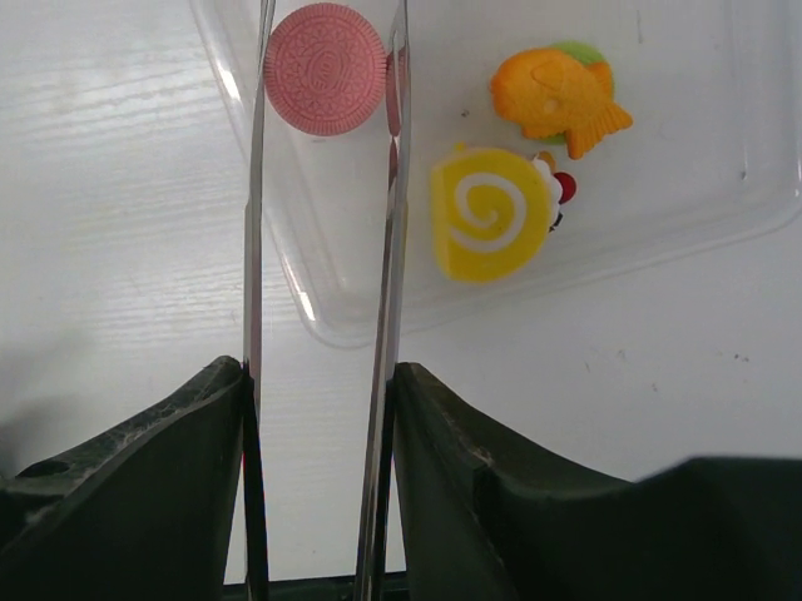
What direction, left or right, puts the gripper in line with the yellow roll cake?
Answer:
right
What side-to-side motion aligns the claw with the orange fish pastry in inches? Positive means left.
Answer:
-3.9
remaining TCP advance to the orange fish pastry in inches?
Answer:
5.0
